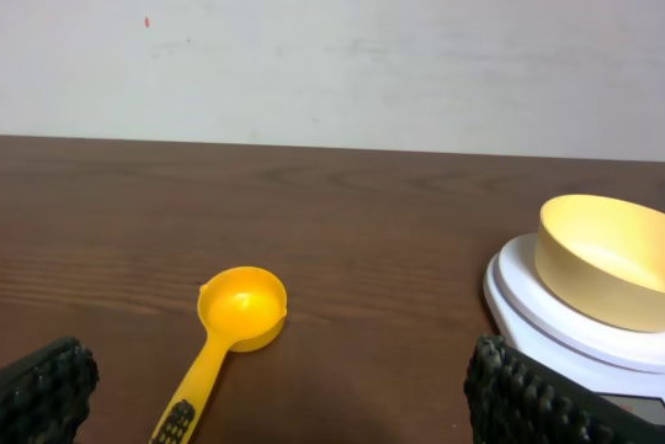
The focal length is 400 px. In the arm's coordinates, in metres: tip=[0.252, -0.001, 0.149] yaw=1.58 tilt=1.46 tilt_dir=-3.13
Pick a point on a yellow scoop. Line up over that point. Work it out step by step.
Yellow scoop: pixel (241, 304)
Where the gripper would land: below the image
Error right in the image ~ -0.027 m
Error up in the image ~ 0.164 m
Image right, in the arm's axes = (cos(yaw), sin(yaw)) = (cos(1.58), sin(1.58)) = (-0.009, 1.000)
Image up, in the arm's axes = (-sin(yaw), cos(yaw)) = (-1.000, -0.009)
Move = error right * image right + error up * image up = -0.027 * (-0.009, 1.000) + 0.164 * (-1.000, -0.009) = (-0.164, -0.028) m
New position = tip + move = (0.252, -0.001) + (-0.164, -0.028) = (0.088, -0.029) m
Length of the move = sqrt((-0.164)**2 + (-0.028)**2) = 0.166 m
Lined up already (within 0.02 m)? 0.166 >= 0.02, so no
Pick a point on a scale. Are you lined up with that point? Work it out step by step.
Scale: pixel (617, 359)
Where the gripper would land: below the image
Error right in the image ~ 0.220 m
Error up in the image ~ 0.108 m
Image right, in the arm's axes = (cos(yaw), sin(yaw)) = (cos(1.58), sin(1.58)) = (-0.009, 1.000)
Image up, in the arm's axes = (-sin(yaw), cos(yaw)) = (-1.000, -0.009)
Move = error right * image right + error up * image up = 0.220 * (-0.009, 1.000) + 0.108 * (-1.000, -0.009) = (-0.110, 0.219) m
New position = tip + move = (0.252, -0.001) + (-0.110, 0.219) = (0.142, 0.218) m
Length of the move = sqrt((-0.110)**2 + 0.219**2) = 0.245 m
Lined up (within 0.02 m)? 0.245 >= 0.02, so no
